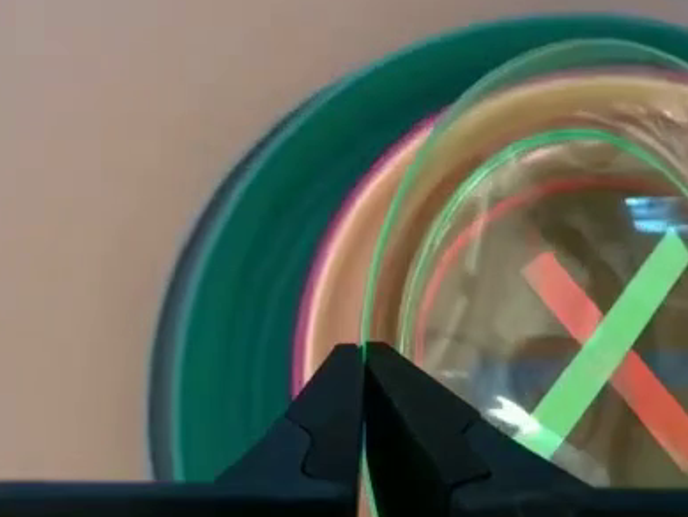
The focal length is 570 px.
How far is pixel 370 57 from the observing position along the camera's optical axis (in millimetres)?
228

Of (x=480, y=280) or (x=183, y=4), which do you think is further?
(x=183, y=4)

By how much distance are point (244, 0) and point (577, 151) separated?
142 mm

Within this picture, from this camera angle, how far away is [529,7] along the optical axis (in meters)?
0.233

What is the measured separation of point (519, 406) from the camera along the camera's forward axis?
0.561ft

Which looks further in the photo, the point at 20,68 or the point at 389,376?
the point at 20,68

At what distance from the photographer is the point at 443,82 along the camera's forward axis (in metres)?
0.190

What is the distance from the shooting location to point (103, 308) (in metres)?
0.207

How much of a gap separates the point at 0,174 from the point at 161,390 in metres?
0.107

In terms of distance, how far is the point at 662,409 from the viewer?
0.575 ft

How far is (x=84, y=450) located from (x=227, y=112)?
0.137 meters

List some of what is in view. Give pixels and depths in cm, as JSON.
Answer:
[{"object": "translucent green plate", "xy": [582, 245], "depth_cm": 18.1}]

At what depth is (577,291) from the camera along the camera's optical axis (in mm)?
178

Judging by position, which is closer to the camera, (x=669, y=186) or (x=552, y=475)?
(x=552, y=475)

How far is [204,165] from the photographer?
0.715ft

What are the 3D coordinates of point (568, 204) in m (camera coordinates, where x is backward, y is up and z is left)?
(-0.182, 0.017, -0.069)

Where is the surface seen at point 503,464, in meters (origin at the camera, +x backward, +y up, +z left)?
(-0.063, -0.022, -0.017)

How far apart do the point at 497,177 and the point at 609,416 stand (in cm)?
7.8
